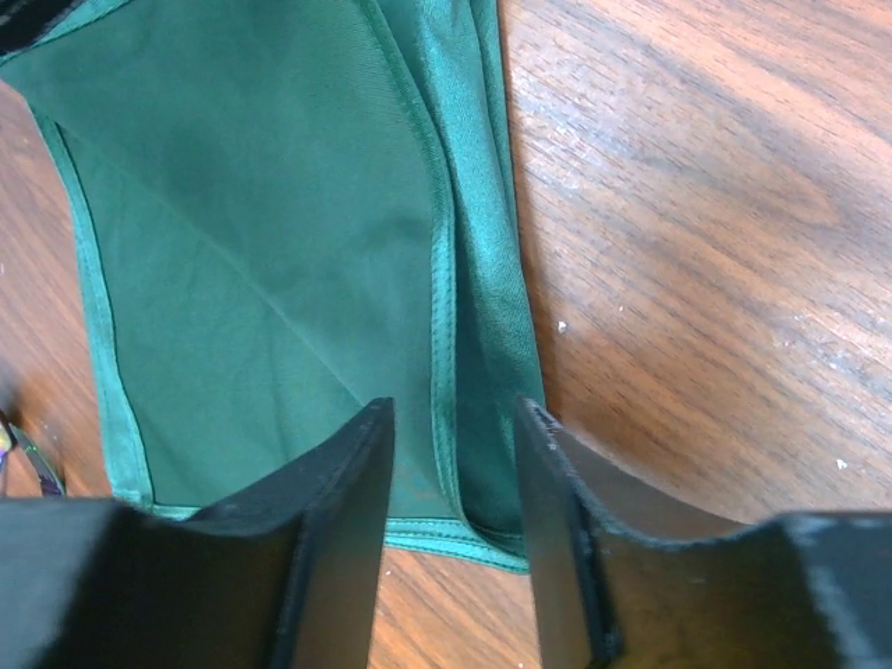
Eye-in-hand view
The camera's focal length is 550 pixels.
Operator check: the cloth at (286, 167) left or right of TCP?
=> left
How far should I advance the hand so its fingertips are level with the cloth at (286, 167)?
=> about 10.4 cm
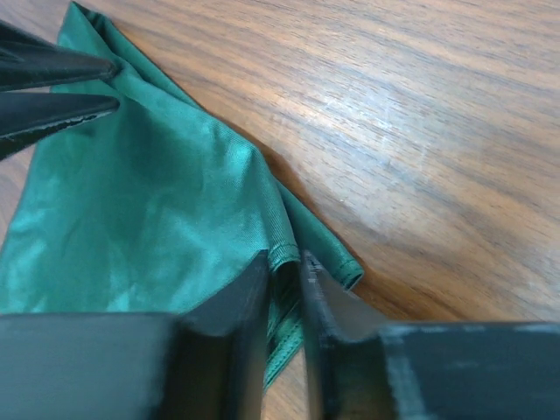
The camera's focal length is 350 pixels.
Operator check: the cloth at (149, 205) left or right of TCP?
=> left
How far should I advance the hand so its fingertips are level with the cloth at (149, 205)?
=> about 5.4 cm
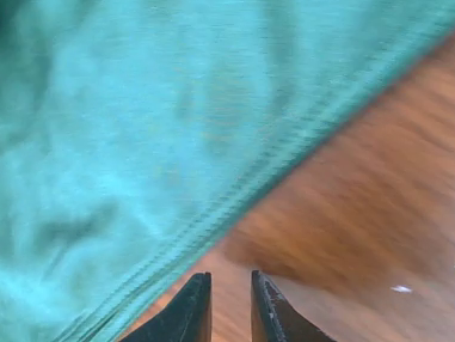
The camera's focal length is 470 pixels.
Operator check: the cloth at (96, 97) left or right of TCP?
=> left
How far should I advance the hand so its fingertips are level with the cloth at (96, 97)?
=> about 4.9 cm
